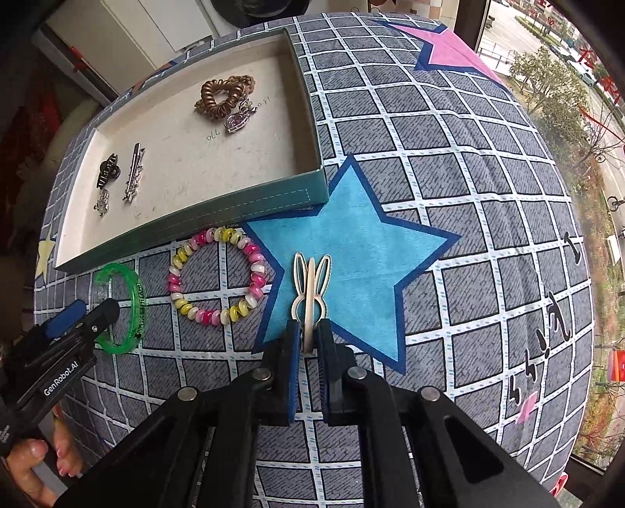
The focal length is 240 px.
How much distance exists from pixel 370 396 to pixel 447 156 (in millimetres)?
159

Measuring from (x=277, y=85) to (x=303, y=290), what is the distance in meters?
0.180

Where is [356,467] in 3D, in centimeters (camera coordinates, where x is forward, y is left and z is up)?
(10.8, -3.2, -12.4)

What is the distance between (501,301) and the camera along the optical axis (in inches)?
4.40

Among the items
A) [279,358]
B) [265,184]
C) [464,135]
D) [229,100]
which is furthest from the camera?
[229,100]

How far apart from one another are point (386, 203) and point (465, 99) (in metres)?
0.149

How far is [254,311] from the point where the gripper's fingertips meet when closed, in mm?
34

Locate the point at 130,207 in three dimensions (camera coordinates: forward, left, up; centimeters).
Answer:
(17.2, 16.0, 5.4)

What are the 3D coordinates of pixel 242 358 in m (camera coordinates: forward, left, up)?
(0.134, 0.038, -0.055)

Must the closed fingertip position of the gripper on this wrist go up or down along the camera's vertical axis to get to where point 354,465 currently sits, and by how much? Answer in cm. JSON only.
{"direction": "down", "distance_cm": 8.6}

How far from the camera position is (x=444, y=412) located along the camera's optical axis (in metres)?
0.050

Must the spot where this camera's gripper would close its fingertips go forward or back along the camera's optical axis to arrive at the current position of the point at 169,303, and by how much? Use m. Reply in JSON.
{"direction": "forward", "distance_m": 0.021}

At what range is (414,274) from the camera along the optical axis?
0.414 feet

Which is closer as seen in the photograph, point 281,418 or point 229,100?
point 281,418

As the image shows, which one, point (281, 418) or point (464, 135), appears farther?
point (464, 135)

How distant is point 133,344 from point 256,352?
0.103 metres

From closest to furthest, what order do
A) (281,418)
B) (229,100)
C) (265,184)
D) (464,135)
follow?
(281,418) < (265,184) < (464,135) < (229,100)

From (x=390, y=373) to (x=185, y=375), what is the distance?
0.131 m

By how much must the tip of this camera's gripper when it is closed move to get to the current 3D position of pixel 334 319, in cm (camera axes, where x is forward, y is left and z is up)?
(0.0, -1.4, 0.8)

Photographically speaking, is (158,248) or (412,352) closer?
(412,352)

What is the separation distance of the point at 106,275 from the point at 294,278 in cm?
16.9

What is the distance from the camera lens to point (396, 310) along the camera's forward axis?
0.125 meters

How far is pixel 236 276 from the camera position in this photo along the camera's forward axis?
0.144 m

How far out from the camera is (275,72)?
0.577 feet

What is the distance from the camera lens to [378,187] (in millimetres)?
140

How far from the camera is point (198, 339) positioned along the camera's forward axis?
0.141 m

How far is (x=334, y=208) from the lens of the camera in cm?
14.2
